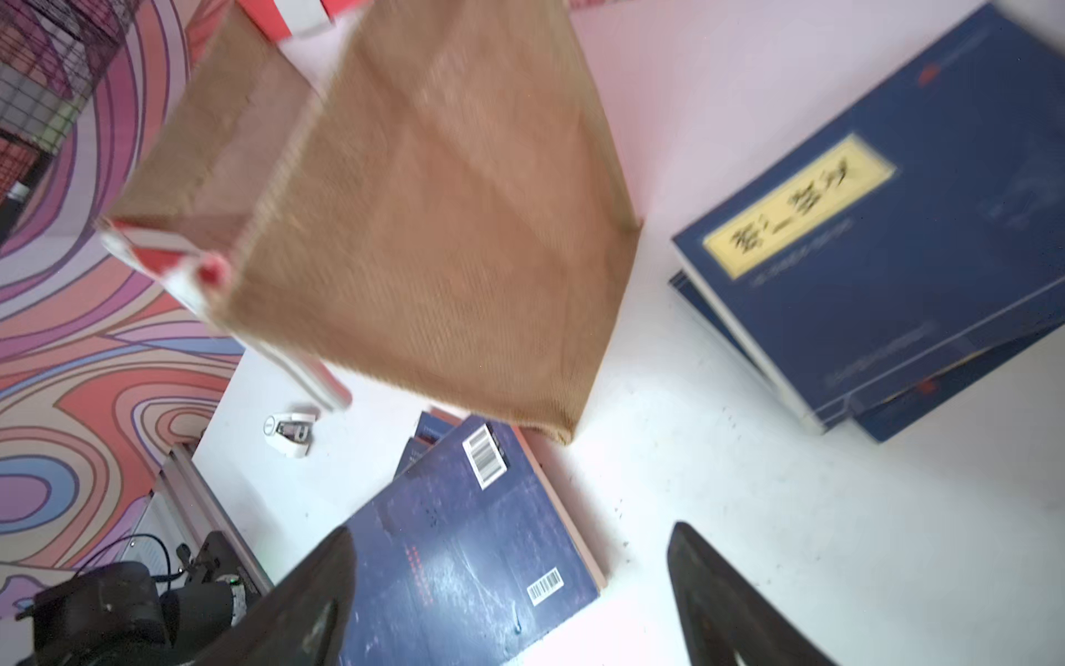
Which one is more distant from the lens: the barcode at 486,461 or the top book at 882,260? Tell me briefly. Looks like the barcode.
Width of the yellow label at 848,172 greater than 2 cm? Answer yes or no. yes
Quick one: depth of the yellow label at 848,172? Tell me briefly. About 21.5 cm from the camera.
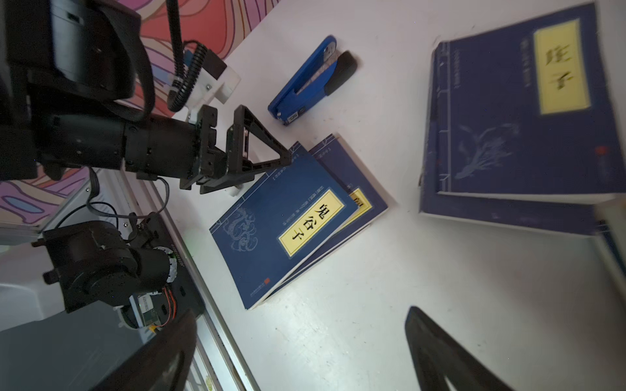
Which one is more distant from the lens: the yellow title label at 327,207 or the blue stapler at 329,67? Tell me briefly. Looks like the blue stapler.
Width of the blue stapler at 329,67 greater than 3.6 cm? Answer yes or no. yes
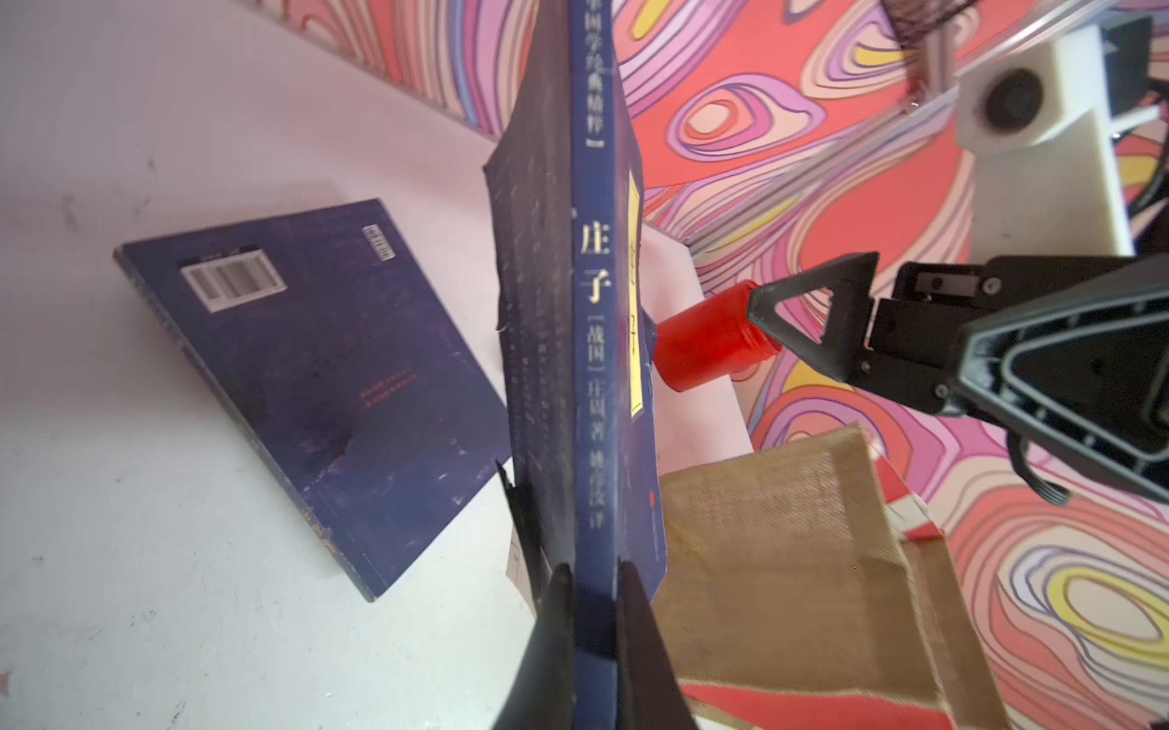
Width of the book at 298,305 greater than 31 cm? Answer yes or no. no
